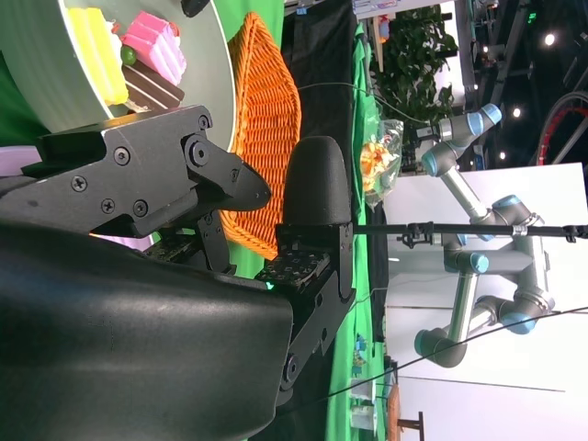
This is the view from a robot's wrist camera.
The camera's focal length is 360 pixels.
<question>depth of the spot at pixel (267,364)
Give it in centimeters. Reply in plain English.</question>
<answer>Roughly 9.5 cm.</answer>
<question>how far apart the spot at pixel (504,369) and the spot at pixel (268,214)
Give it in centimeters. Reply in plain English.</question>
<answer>approx 173.8 cm</answer>
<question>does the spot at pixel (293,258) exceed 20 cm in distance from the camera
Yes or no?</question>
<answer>No.</answer>
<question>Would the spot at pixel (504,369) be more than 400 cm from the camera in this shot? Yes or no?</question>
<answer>No.</answer>
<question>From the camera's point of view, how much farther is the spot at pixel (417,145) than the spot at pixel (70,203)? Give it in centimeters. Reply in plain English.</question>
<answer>116.0 cm, approximately.</answer>
